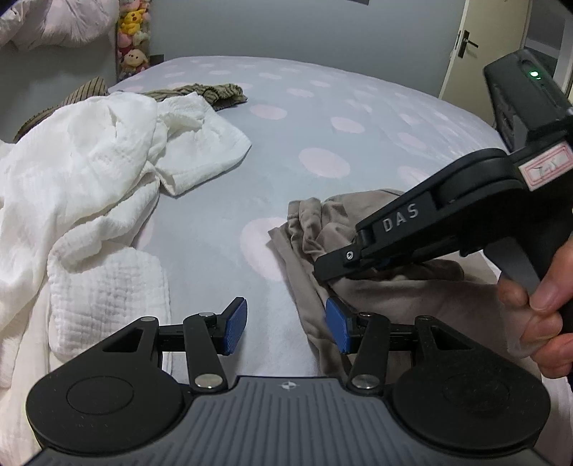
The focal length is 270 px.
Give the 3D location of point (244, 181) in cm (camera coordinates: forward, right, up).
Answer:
(28.8, -4.9, 6.3)

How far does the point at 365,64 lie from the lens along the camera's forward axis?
5.377 feet

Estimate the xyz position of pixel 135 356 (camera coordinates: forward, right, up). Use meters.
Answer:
(0.063, -0.045, -0.034)

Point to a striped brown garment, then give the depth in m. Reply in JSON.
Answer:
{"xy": [214, 93], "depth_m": 0.402}

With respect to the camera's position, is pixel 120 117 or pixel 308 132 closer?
pixel 120 117

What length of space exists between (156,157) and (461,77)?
2383mm

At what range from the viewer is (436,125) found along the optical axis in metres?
0.65

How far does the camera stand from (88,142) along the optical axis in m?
0.22

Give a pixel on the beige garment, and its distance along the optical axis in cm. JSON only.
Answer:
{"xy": [394, 286], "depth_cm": 17.1}

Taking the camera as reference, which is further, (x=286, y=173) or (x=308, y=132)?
(x=308, y=132)

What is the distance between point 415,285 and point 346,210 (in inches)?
3.33

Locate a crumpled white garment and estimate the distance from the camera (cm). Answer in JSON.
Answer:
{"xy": [89, 179], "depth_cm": 18.4}

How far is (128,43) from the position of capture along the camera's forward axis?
4.120 ft

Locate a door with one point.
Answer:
(483,43)

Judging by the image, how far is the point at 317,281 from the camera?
0.19 metres

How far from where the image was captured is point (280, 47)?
1559 mm

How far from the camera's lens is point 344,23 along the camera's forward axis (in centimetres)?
142.7

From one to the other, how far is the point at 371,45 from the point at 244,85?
1601 millimetres

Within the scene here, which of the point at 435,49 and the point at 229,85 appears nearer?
the point at 229,85

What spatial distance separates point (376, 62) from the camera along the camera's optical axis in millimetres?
1622

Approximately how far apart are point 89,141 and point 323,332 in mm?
307
